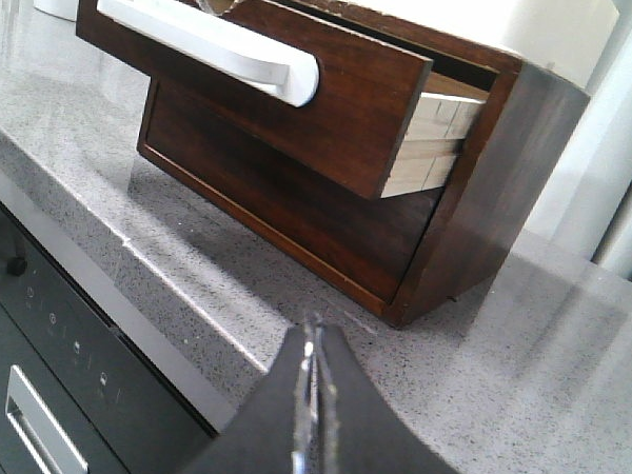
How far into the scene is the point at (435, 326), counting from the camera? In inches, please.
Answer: About 16.7 in.
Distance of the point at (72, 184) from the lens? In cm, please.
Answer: Its depth is about 44.5 cm.
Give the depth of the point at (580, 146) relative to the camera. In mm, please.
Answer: Roughly 749 mm.
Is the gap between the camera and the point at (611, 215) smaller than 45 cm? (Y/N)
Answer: N
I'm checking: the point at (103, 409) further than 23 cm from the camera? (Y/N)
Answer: Y
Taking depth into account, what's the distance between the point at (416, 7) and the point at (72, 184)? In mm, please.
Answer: About 315 mm.
